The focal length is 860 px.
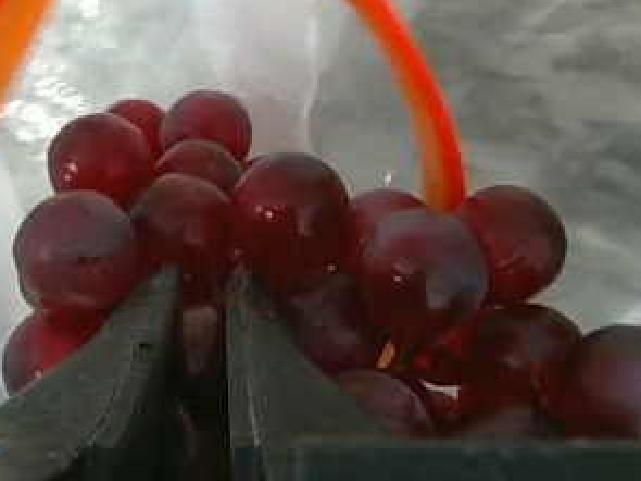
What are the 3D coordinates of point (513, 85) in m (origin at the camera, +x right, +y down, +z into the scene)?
(0.052, -0.042, 0.234)

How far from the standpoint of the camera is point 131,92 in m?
0.294

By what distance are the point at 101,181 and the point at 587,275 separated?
5.94 inches

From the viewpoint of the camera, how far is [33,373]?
0.427ft

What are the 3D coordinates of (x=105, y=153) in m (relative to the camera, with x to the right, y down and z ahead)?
(-0.040, -0.016, 0.153)

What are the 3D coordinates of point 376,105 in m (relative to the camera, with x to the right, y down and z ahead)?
(0.016, -0.040, 0.252)

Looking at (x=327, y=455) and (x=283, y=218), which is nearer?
(x=327, y=455)

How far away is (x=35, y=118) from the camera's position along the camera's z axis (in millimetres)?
321

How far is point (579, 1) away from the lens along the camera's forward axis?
0.217 metres

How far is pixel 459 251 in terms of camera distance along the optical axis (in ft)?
0.435

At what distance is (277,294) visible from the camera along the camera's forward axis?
5.40 inches

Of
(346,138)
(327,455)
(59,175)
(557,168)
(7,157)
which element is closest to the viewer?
(327,455)

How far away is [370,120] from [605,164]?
0.066 meters

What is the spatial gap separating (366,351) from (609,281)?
13.2 centimetres

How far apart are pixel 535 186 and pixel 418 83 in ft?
0.156

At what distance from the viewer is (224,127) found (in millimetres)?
175

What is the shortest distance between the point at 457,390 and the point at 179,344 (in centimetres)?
4.9

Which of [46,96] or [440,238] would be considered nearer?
[440,238]

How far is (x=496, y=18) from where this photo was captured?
22.8 cm

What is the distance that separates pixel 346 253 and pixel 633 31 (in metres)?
0.115

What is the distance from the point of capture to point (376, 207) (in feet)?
0.478

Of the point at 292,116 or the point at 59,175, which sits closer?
the point at 59,175

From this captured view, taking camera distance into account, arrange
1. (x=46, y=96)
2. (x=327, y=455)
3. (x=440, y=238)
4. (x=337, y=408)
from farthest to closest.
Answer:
(x=46, y=96), (x=440, y=238), (x=337, y=408), (x=327, y=455)
